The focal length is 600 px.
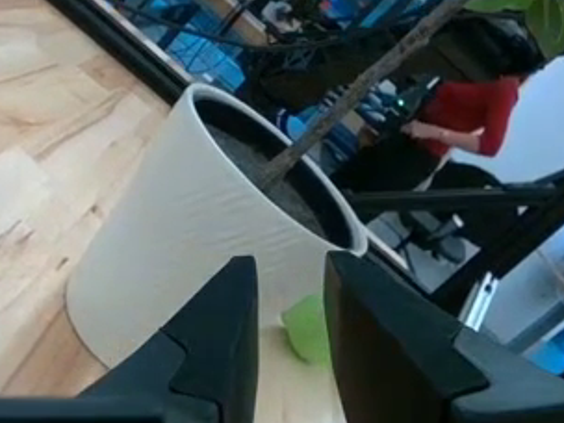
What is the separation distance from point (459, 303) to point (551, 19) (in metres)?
0.57

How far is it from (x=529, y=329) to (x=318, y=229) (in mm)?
3716

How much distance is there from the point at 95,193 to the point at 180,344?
0.40 metres

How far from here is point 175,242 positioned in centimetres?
29.3

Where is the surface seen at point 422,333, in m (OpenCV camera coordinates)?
(0.017, 0.015, 0.075)

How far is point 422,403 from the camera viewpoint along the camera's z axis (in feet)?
0.22

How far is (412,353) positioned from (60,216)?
1.203 ft

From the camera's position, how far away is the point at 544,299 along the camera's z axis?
3.69 m

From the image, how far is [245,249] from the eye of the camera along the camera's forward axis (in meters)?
0.28

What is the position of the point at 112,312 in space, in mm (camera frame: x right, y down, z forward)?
(-91, 54, 319)

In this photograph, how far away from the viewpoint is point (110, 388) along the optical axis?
60 millimetres

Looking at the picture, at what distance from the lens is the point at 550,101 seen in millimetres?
3294

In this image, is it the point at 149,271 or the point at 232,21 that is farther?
the point at 232,21

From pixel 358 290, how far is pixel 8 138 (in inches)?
15.55

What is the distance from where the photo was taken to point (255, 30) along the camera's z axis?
1.97 m

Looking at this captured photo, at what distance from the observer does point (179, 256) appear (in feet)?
0.96

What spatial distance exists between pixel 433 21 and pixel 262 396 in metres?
0.27

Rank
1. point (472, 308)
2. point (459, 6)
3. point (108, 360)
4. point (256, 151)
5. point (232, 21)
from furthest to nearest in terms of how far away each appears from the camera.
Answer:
point (232, 21) → point (472, 308) → point (256, 151) → point (108, 360) → point (459, 6)

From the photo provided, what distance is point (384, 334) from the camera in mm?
75

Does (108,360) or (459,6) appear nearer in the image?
(459,6)

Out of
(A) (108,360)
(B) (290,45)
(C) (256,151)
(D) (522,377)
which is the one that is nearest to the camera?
(D) (522,377)

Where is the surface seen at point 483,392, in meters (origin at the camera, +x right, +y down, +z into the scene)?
(0.019, 0.018, 0.061)

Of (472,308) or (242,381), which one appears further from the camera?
(472,308)
